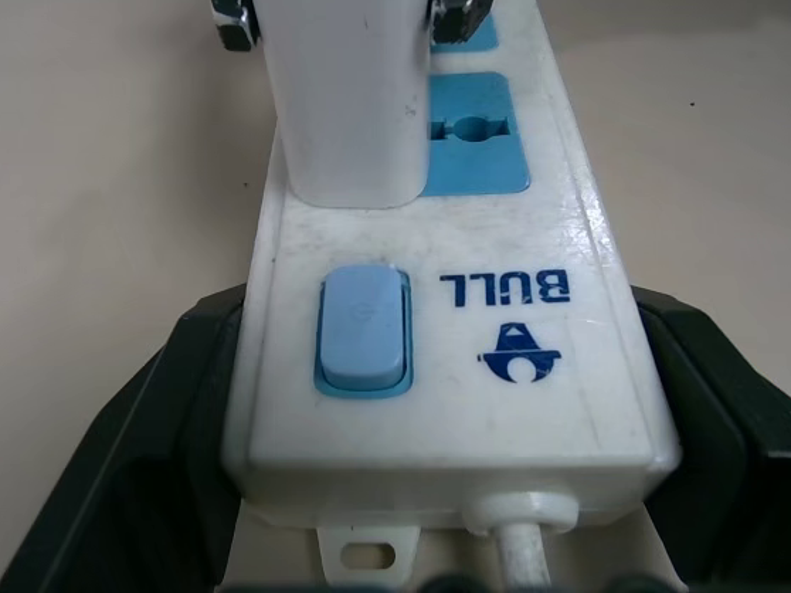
Prompt: gripper aperture needed for the blue button?
Response: 1.1 cm

Prompt: Camera distance of the blue button?
Response: 7.2 cm

